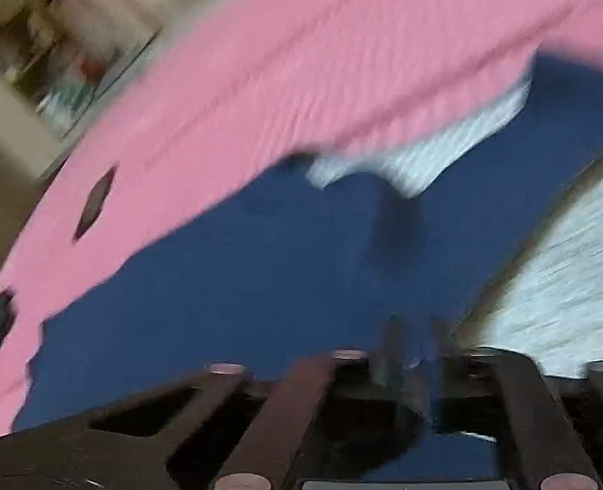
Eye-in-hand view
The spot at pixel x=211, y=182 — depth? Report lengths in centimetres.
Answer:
Approximately 51.3 cm.
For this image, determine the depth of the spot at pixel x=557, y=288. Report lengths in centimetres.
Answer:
Approximately 19.5 cm.
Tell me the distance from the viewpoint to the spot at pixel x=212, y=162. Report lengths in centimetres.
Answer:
Approximately 54.7 cm.
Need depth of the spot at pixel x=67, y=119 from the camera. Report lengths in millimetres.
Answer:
Approximately 2156 mm.
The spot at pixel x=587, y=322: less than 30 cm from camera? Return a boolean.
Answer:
True
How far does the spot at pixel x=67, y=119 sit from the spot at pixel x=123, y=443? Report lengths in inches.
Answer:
Approximately 93.1 in.
